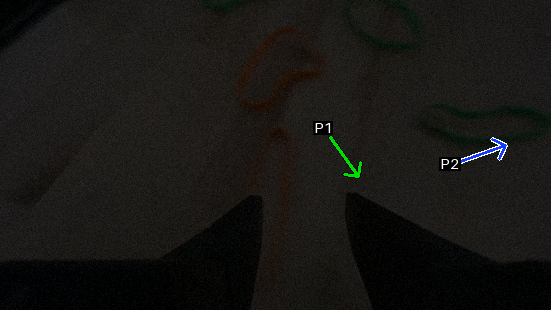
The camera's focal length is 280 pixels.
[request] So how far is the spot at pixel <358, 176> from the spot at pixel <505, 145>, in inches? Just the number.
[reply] 3.6
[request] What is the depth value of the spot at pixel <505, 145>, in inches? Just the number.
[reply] 6.4
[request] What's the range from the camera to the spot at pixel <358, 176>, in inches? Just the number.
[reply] 5.9
